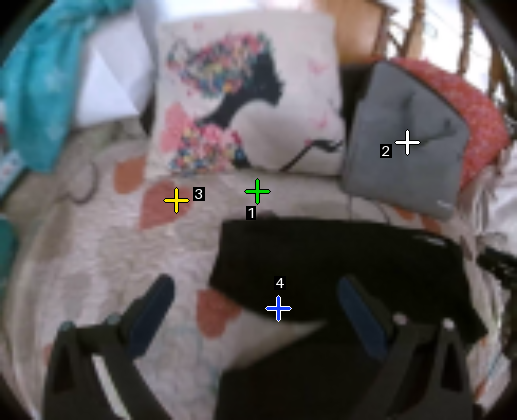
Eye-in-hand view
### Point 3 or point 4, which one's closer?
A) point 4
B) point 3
A) point 4

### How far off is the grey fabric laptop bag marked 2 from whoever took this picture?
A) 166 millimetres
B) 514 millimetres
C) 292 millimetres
C) 292 millimetres

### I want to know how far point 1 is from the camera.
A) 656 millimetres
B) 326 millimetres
B) 326 millimetres

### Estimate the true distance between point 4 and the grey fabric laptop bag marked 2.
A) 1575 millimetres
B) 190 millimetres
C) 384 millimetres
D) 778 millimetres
C) 384 millimetres

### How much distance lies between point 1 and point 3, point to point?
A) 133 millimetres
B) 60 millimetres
A) 133 millimetres

